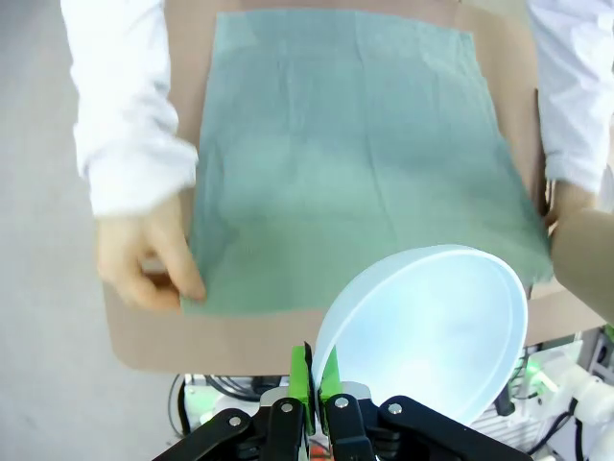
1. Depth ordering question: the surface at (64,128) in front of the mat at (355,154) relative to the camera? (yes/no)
no
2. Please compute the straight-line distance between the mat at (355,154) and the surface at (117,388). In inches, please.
I'd say 59.4 in.
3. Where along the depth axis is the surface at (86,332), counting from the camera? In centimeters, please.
Maybe 127.7 cm.
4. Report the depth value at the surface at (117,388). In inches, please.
52.8 in from the camera.
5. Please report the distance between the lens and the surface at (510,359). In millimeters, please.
Maybe 157 mm.
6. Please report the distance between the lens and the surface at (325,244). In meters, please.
About 0.454 m.
